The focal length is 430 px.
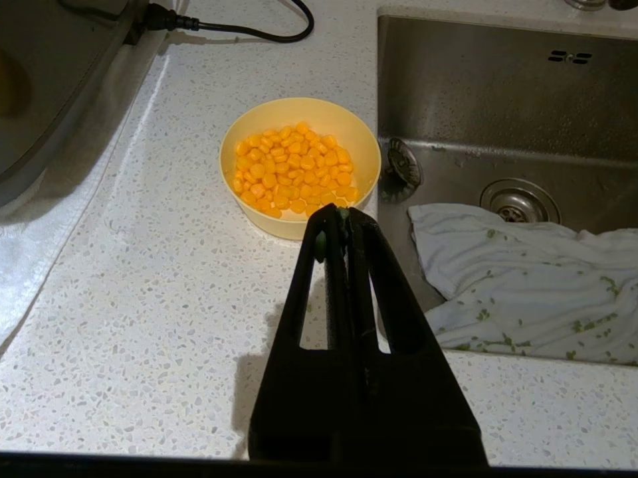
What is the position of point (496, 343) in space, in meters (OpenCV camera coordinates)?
(0.203, 0.120, 0.500)

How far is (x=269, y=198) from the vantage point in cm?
33.0

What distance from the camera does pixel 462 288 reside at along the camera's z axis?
0.538m

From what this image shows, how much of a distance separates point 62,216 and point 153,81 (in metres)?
0.169

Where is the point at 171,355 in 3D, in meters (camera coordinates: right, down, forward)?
(-0.110, 0.086, 0.314)

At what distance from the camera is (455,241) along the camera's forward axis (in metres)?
0.574

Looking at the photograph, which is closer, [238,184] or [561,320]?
[238,184]

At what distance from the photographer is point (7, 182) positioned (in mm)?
274

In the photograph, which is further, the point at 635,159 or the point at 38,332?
the point at 635,159

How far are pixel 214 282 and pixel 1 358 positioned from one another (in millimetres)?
164

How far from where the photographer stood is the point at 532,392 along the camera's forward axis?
0.299m

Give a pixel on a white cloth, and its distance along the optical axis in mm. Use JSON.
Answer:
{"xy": [553, 285], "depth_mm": 554}

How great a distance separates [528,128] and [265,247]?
46.9 centimetres

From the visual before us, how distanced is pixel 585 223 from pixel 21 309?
2.255ft

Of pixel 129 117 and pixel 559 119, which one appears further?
pixel 559 119

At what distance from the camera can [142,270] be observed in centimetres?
34.4

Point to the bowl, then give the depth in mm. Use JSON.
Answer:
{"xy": [300, 166], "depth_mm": 339}

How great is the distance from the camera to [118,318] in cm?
32.5

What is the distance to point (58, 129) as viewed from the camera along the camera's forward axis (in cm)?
31.0
